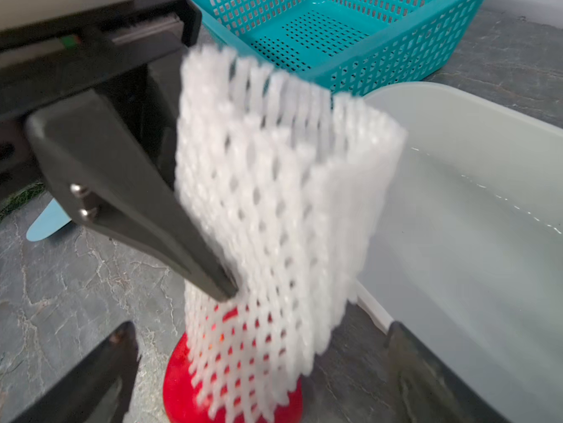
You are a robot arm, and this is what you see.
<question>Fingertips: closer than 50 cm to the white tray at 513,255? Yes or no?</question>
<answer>Yes</answer>
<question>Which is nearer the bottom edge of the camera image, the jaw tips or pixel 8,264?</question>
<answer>The jaw tips</answer>
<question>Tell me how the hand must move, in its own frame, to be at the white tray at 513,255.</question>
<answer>17.5 cm right, 4.2 cm down, 9.0 cm forward</answer>
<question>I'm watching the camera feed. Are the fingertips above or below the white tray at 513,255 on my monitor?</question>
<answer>Below</answer>
